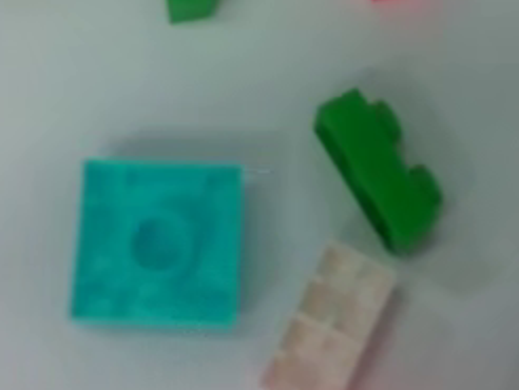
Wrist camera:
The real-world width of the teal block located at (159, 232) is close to three centimetres.
